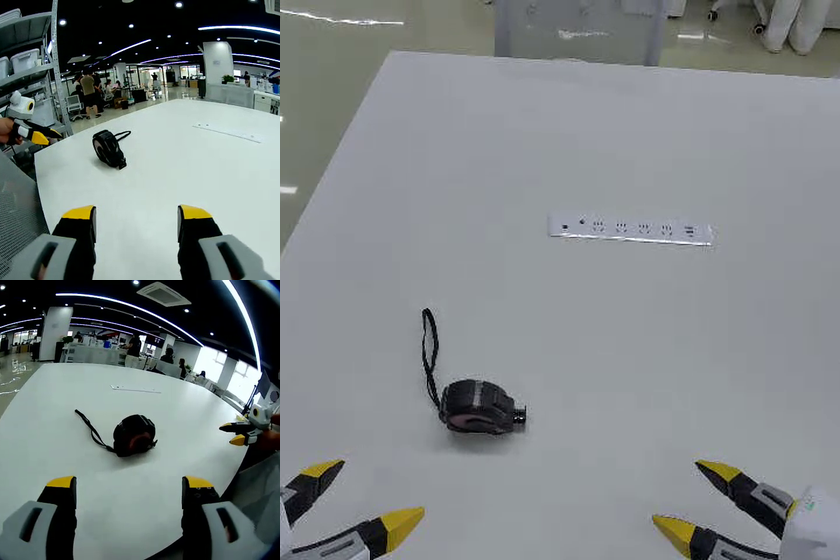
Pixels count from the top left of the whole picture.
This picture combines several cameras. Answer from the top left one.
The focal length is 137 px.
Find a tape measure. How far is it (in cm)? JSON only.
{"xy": [107, 148], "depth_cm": 32.6}
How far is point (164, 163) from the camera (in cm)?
32.9
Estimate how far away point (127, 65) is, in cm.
519.2
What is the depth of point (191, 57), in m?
4.689
